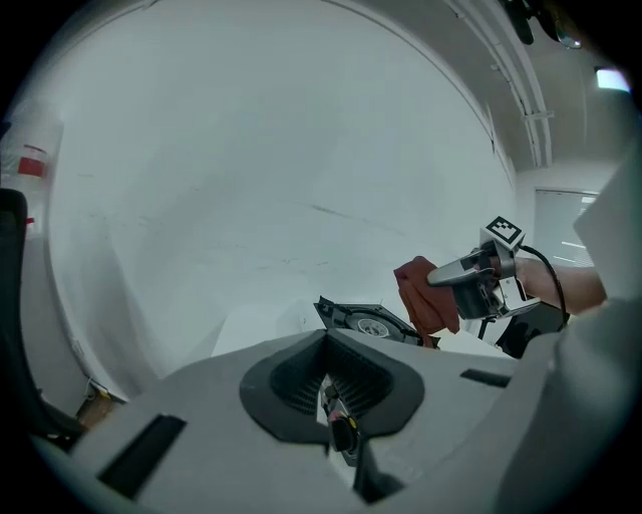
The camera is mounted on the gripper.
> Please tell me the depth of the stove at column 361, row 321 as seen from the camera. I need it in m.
The stove at column 361, row 321 sits about 0.318m away.
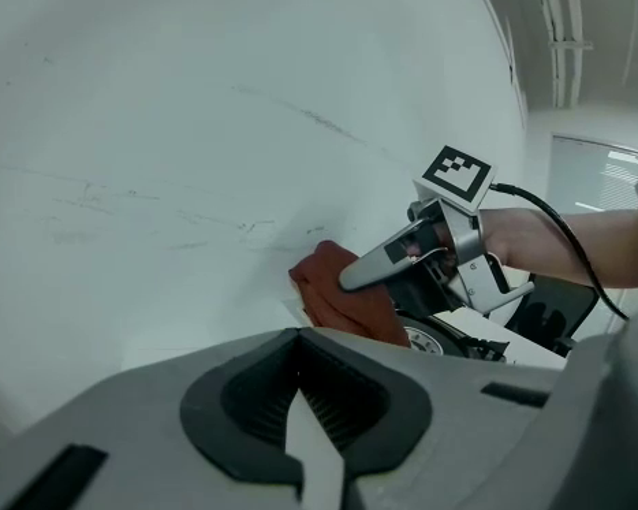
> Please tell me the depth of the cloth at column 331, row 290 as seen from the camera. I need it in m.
The cloth at column 331, row 290 sits about 0.224m away.
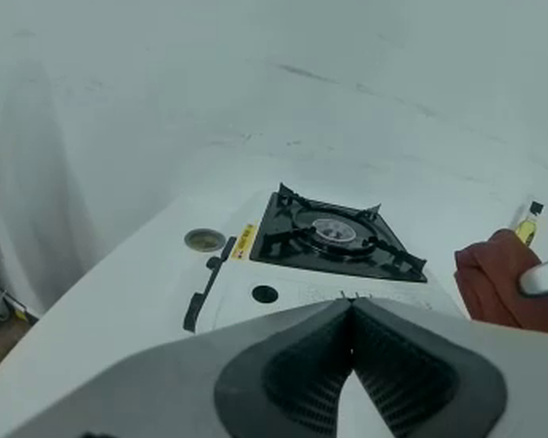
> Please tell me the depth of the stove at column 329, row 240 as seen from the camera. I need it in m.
The stove at column 329, row 240 sits about 0.326m away.
